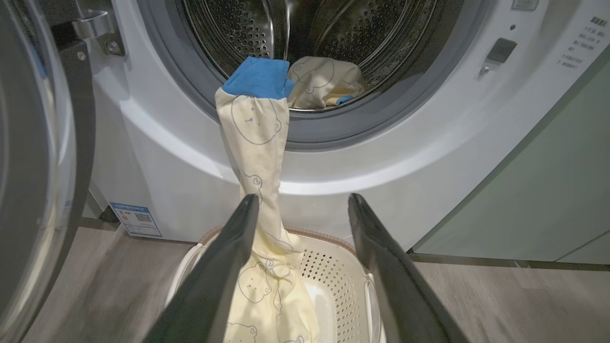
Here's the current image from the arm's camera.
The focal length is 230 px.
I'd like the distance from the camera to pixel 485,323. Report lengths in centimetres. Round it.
The depth is 50 centimetres.
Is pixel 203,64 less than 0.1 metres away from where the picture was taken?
no
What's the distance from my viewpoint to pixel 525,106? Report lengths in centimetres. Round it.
Its depth is about 25 centimetres.
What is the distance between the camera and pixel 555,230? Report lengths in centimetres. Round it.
44 centimetres, roughly.
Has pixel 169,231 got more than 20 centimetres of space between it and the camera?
yes
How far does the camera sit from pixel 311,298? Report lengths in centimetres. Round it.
The camera is 46 centimetres from pixel 311,298.
